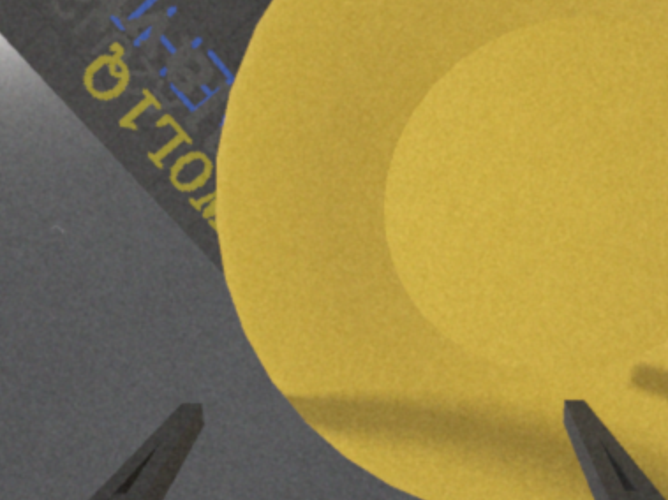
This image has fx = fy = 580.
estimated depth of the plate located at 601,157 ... 4.7 inches
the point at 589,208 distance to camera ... 4.9 inches
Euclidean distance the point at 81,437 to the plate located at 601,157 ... 6.2 inches
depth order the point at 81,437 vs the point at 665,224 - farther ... The point at 81,437
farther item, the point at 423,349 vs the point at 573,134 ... The point at 423,349
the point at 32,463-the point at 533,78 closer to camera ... The point at 533,78
